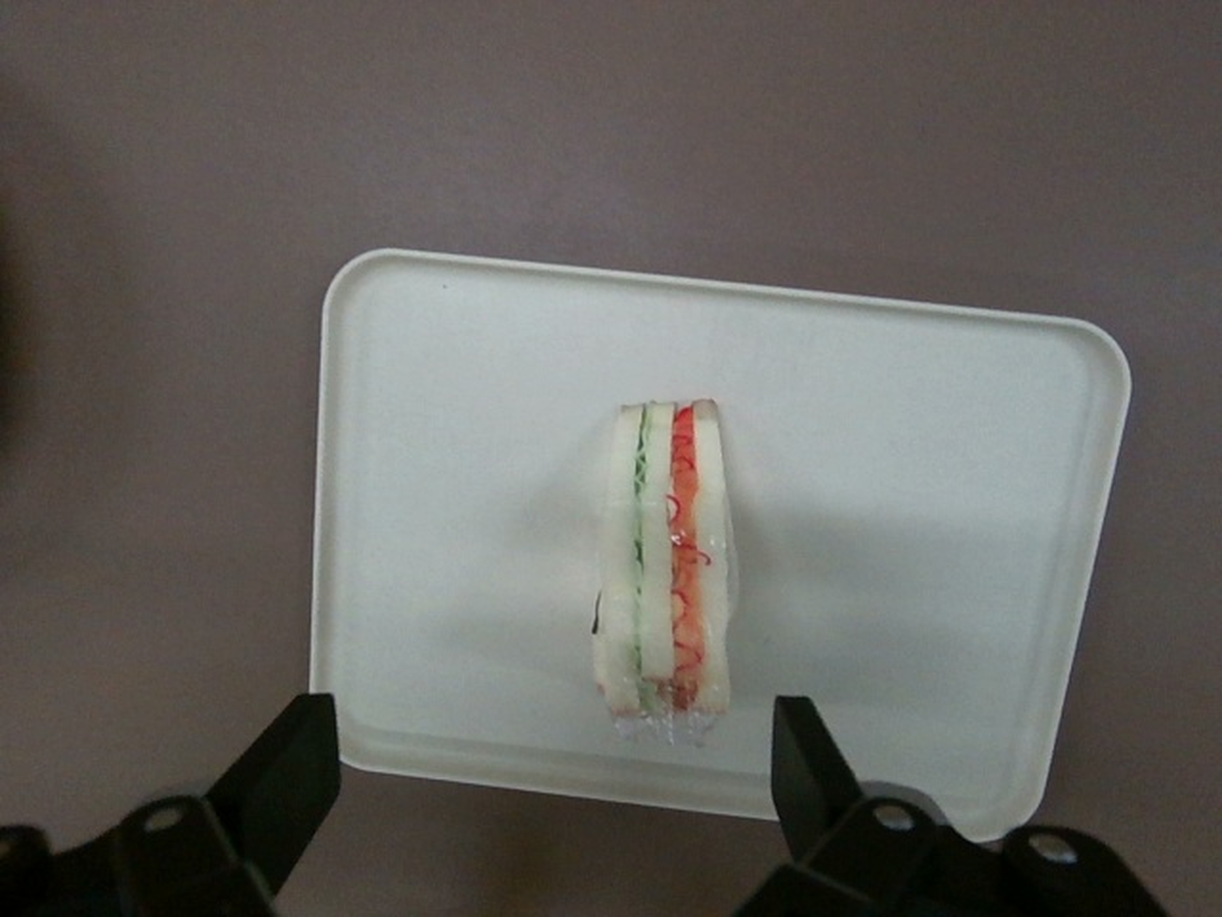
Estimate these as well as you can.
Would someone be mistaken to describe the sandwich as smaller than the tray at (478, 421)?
no
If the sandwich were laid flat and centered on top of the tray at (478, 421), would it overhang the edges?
no
